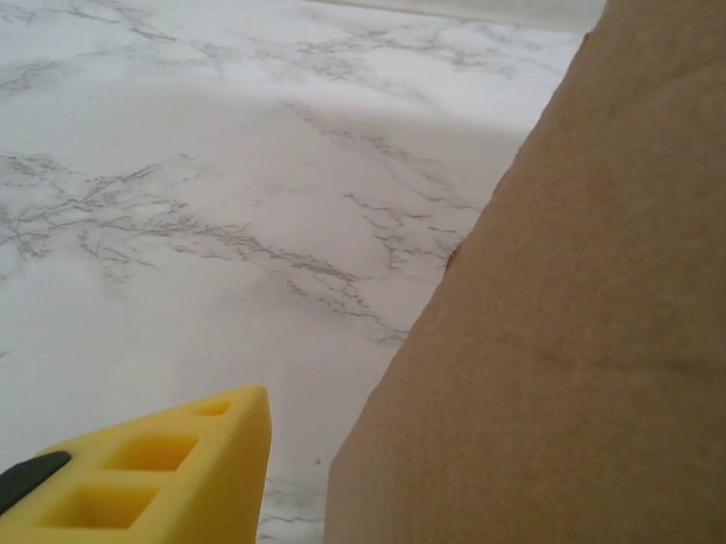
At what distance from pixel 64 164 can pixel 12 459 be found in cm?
14.8

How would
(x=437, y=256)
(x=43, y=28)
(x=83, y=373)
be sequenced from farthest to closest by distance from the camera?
(x=43, y=28), (x=437, y=256), (x=83, y=373)

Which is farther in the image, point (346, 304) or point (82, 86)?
point (82, 86)

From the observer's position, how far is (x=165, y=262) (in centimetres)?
22.2

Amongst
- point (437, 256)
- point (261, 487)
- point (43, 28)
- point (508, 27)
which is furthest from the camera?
point (508, 27)

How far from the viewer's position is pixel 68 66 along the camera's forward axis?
27.3cm

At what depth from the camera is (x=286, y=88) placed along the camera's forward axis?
0.962ft

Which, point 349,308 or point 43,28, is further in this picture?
point 43,28

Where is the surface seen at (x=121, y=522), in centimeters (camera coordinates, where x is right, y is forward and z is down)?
(-3.3, 6.1, 3.4)

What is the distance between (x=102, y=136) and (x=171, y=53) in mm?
81

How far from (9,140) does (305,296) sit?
0.601ft

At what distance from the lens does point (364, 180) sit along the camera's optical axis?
26.7 cm

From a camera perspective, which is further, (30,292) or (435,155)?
(435,155)

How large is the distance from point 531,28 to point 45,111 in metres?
0.360

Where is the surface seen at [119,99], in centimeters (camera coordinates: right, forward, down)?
(-14.5, 26.6, -10.3)

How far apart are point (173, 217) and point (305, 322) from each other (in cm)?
9.0

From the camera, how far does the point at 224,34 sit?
31.0cm

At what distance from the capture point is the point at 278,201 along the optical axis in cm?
25.0

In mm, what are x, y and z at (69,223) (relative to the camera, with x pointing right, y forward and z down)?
(-147, 223, -24)

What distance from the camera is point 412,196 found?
0.266 m

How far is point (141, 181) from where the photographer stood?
0.792 ft

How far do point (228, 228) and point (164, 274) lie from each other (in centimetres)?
4.0

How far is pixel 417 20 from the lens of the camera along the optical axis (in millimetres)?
353
